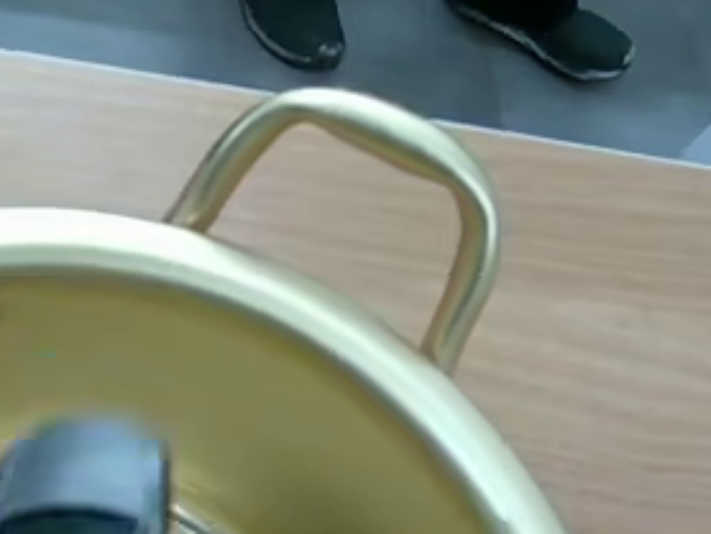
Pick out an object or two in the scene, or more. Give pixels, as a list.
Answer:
- handle [384, 141]

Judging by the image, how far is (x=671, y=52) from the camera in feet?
5.47

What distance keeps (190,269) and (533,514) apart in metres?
0.07

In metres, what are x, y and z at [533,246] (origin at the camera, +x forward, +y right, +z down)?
(0.298, 0.049, -0.005)

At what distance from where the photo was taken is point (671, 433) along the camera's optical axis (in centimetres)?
28.1

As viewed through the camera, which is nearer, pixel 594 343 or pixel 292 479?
pixel 292 479

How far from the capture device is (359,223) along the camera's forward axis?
10.94 inches

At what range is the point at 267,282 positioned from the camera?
0.543 feet

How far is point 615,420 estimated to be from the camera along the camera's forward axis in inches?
10.85

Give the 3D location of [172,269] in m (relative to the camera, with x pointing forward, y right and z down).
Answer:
(0.161, -0.030, 0.000)

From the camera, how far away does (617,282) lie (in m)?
0.30

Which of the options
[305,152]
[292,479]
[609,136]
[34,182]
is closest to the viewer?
[292,479]

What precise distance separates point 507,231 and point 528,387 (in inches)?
1.96

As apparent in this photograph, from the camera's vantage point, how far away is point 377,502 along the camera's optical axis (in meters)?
0.17

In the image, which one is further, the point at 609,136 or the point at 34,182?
the point at 609,136

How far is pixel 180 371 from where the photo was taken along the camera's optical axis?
0.17m

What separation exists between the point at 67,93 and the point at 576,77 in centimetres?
136.3

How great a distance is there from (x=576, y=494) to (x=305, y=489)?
0.331 feet
